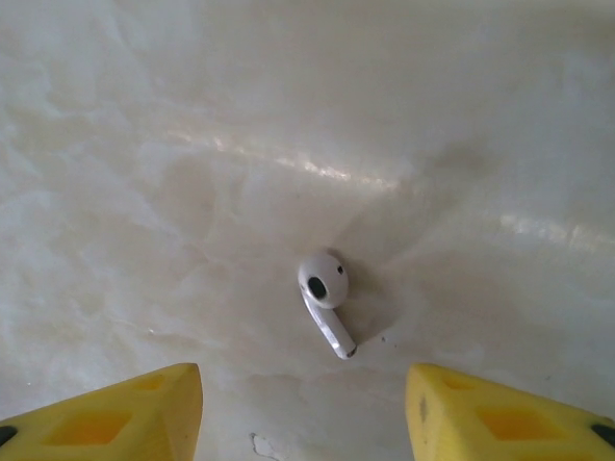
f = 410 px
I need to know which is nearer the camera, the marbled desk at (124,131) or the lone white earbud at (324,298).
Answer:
The lone white earbud.
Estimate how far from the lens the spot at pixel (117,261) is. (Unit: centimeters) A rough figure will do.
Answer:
14 centimeters.
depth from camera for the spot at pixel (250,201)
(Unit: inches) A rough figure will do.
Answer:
5 inches.
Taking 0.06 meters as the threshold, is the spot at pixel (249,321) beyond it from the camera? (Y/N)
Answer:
Y.
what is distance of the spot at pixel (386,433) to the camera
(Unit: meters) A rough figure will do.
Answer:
0.13 meters.
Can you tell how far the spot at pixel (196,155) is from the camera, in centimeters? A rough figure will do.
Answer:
13 centimeters.
